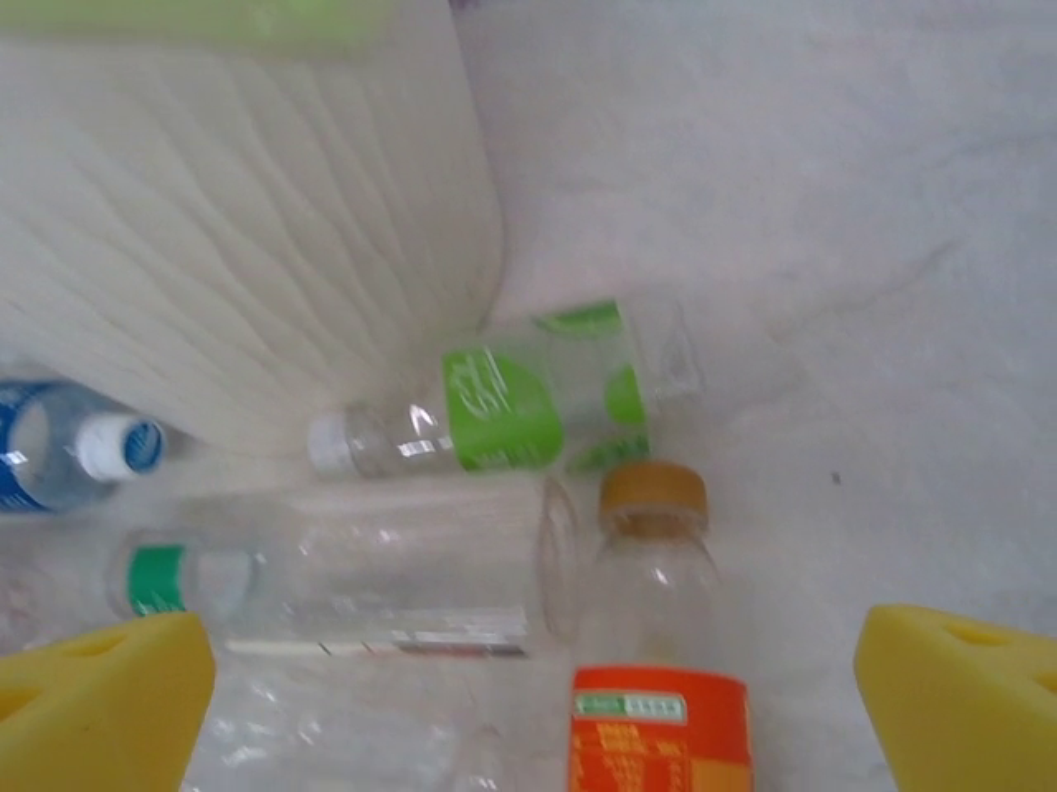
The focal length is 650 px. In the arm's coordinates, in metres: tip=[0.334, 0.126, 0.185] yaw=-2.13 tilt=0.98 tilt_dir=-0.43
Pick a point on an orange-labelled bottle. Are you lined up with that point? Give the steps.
Orange-labelled bottle: at (658, 710)
Going straight down, the gripper lands at: (606, 700)
Offset right in the image ≈ 0.015 m
Offset up in the image ≈ -0.003 m
Image right, in the arm's axes = (cos(yaw), sin(yaw)) = (cos(-2.13), sin(-2.13)) = (-0.531, -0.848)
Image up, in the arm's axes = (-sin(yaw), cos(yaw)) = (0.848, -0.531)
Move = offset right × image right + offset up × image up = 0.015 × (-0.531, -0.848) + (-0.003) × (0.848, -0.531) = (-0.011, -0.011) m
New position = tip + move = (0.334, 0.126) + (-0.011, -0.011) = (0.323, 0.115) m
Length of the move = √((-0.011)² + (-0.011)²) = 0.016 m
Lined up (within 0.02 m)? 0.016 < 0.02, so yes
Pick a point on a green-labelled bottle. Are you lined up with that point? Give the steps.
Green-labelled bottle: at (512, 405)
Going straight down, the gripper lands at: (606, 700)
Offset right in the image ≈ -0.028 m
Offset up in the image ≈ 0.101 m
Image right, in the arm's axes = (cos(yaw), sin(yaw)) = (cos(-2.13), sin(-2.13)) = (-0.531, -0.848)
Image up, in the arm's axes = (-sin(yaw), cos(yaw)) = (0.848, -0.531)
Move = offset right × image right + offset up × image up = -0.028 × (-0.531, -0.848) + 0.101 × (0.848, -0.531) = (0.101, -0.030) m
New position = tip + move = (0.334, 0.126) + (0.101, -0.030) = (0.435, 0.096) m
Length of the move = √(0.101² + (-0.030)²) = 0.105 m
Lined up (within 0.02 m)? 0.105 ≥ 0.02, so no
